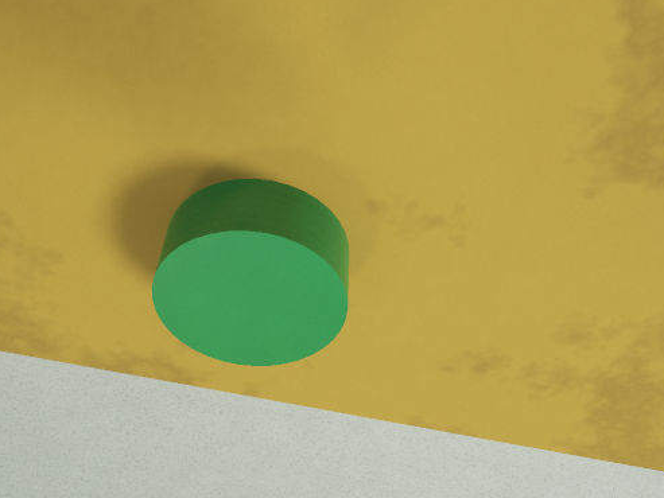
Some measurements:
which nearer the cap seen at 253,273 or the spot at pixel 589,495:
cap seen at 253,273
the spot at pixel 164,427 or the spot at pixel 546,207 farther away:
spot at pixel 164,427
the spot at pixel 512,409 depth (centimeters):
24
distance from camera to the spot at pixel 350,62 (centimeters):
17
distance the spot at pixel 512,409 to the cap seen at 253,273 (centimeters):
11
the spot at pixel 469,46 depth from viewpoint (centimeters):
16
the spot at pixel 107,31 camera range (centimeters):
16
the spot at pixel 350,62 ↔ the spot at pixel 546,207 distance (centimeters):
6
